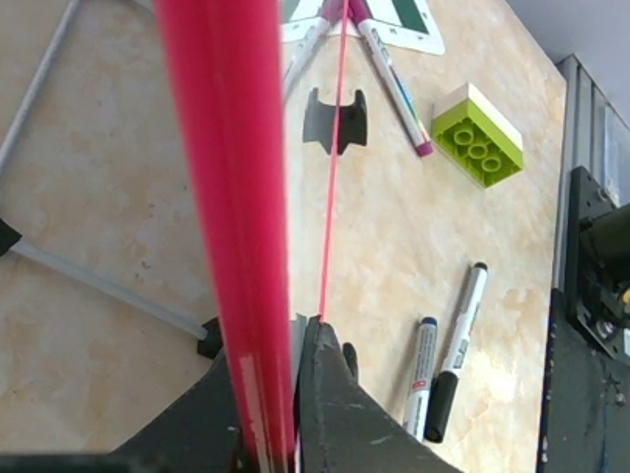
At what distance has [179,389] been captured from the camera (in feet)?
0.825

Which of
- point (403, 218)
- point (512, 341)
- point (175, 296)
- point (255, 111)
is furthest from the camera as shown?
point (512, 341)

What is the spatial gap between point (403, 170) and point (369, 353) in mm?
143

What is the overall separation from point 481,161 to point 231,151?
464 mm

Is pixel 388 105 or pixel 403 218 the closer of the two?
pixel 403 218

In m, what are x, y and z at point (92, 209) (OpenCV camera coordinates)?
(-0.086, -0.011, 0.256)

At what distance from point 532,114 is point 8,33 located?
0.494 meters

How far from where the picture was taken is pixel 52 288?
0.231 m

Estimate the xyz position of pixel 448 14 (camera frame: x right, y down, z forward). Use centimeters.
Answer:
(11.5, -19.2, 59.3)

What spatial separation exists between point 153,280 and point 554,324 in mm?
332

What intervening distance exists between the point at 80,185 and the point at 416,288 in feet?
0.681

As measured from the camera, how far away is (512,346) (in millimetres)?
443

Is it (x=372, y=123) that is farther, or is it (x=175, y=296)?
(x=372, y=123)

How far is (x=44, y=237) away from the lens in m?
0.237

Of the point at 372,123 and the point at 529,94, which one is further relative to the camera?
the point at 529,94

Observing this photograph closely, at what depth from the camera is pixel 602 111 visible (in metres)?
0.798

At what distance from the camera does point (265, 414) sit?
3.07 inches

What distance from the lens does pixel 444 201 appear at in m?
0.455

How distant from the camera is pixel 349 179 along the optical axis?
387mm

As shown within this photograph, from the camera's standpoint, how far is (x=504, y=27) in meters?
0.682

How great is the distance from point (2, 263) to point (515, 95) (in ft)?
1.684

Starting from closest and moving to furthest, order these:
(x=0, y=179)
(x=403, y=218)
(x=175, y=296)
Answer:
(x=0, y=179) < (x=175, y=296) < (x=403, y=218)

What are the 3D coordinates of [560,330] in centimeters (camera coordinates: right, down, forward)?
(17.7, 6.8, 49.4)
